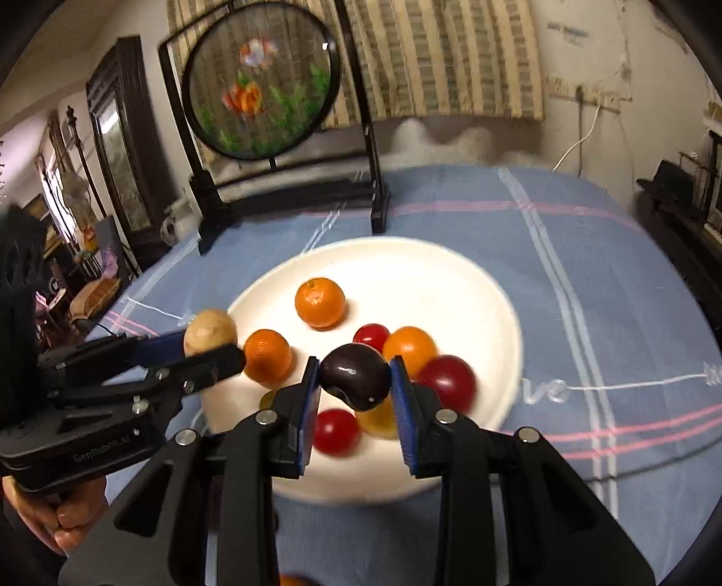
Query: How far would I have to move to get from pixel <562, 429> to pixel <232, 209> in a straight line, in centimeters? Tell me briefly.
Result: About 58.6 cm apart.
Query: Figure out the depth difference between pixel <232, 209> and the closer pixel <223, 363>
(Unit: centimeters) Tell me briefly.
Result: About 36.7 cm.
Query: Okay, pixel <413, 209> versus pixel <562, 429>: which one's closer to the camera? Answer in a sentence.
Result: Pretty sure it's pixel <562, 429>.
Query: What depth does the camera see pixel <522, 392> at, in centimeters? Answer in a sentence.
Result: It's about 16.3 cm away.
